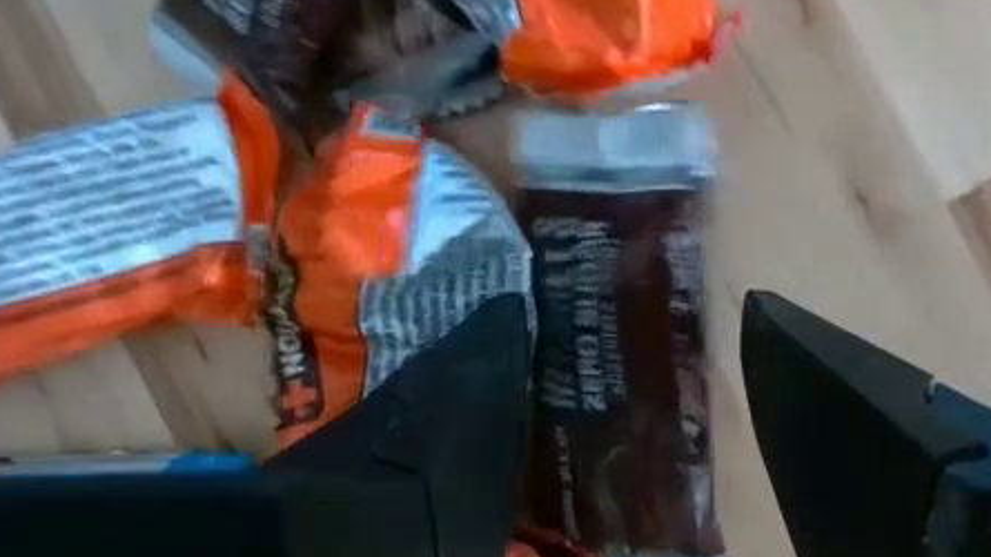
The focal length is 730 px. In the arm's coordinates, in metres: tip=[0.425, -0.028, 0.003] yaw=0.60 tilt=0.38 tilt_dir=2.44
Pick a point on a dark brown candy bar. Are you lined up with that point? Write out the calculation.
Dark brown candy bar: at (615, 168)
Where the gripper would land: (645, 320)
Offset right in the picture: about -0.004 m
Offset up in the picture: about 0.024 m
Picture right, in the arm's axes = (cos(yaw), sin(yaw)) = (cos(0.60), sin(0.60)) = (0.825, 0.565)
Picture up, in the arm's axes = (-sin(yaw), cos(yaw)) = (-0.565, 0.825)
Move = offset right * picture right + offset up * picture up = -0.004 * (0.825, 0.565) + 0.024 * (-0.565, 0.825) = (-0.017, 0.018) m
Target = tip + move = (0.425, -0.028) + (-0.017, 0.018) = (0.408, -0.010) m
Length of the move = sqrt((-0.017)^2 + 0.018^2) = 0.025 m
Lined up (within 0.02 m)? 0.025 >= 0.02, so no
